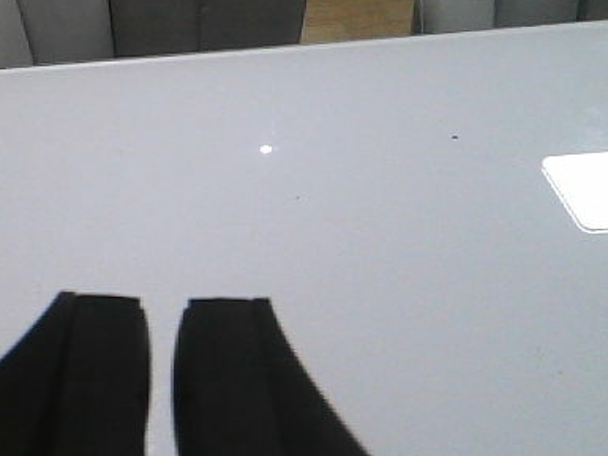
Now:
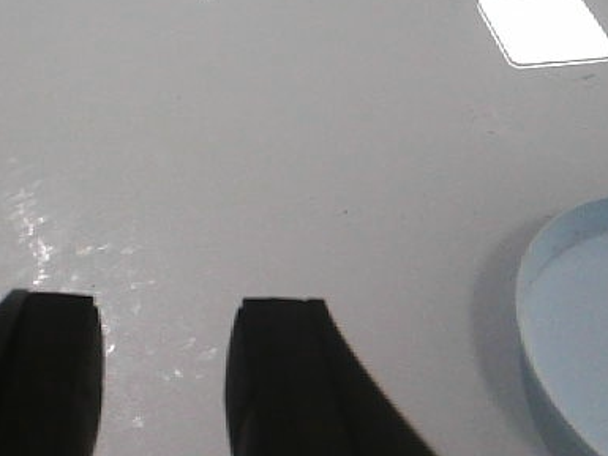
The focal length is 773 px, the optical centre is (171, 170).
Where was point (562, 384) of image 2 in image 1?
out of view
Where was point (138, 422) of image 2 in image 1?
out of view
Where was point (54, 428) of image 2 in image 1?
on the gripper
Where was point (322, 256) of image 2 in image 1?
out of view
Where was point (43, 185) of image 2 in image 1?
hidden
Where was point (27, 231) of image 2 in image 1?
out of view
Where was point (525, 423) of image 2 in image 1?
out of view
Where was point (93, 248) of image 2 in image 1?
out of view
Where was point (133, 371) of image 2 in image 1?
out of view
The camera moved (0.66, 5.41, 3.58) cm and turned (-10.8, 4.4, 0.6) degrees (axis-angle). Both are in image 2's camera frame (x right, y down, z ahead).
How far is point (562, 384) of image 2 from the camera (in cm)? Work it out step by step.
Same point in image 1: out of view, so can't triangulate
Estimated depth ≈ 38.2 cm
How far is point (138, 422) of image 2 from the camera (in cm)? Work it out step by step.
Same point in image 1: out of view, so can't triangulate
Estimated depth ≈ 37.4 cm
